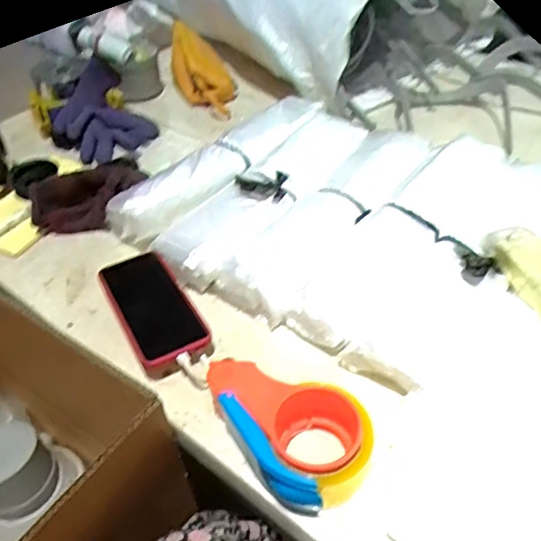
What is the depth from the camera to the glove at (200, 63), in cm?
97.8
